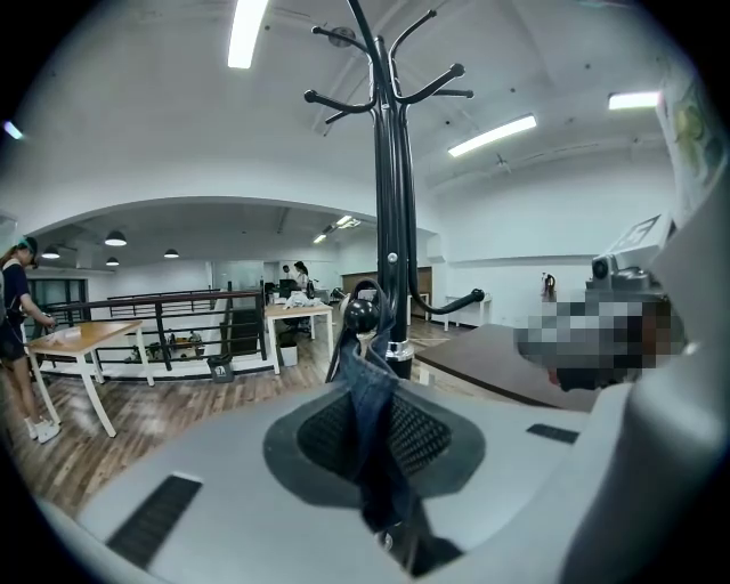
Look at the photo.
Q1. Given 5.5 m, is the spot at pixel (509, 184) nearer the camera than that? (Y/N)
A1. Y.

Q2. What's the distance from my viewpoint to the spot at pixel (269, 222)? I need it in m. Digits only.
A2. 4.35

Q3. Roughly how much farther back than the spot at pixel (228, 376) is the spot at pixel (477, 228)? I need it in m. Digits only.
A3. 1.39

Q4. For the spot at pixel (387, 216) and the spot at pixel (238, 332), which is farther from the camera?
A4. spot at pixel (238, 332)

